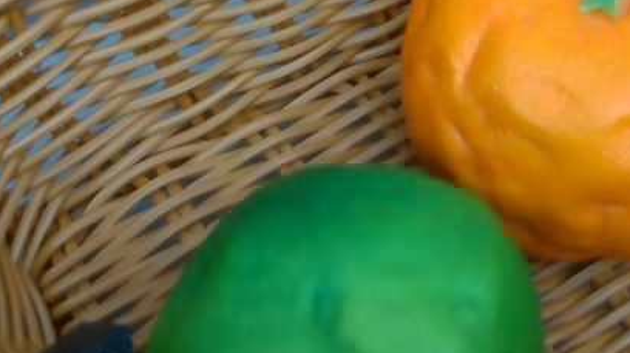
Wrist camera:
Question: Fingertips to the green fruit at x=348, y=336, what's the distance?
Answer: 16 millimetres away.

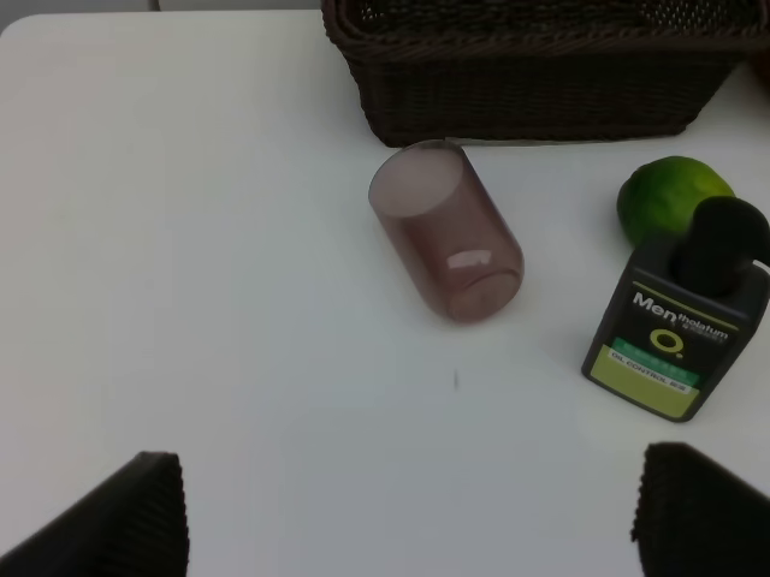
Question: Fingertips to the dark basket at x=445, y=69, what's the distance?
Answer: 381 millimetres away.

